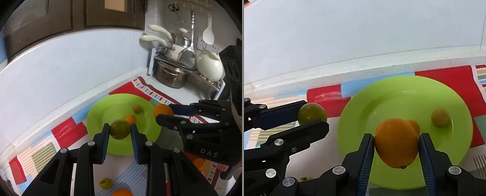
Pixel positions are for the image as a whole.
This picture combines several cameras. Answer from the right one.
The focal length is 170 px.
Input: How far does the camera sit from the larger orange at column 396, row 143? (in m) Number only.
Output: 0.108
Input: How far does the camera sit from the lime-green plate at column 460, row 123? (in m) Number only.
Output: 0.238
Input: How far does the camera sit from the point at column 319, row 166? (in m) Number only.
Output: 0.265
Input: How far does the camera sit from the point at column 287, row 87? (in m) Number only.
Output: 0.392
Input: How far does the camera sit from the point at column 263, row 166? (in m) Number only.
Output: 0.093
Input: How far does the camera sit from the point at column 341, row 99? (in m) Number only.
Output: 0.354
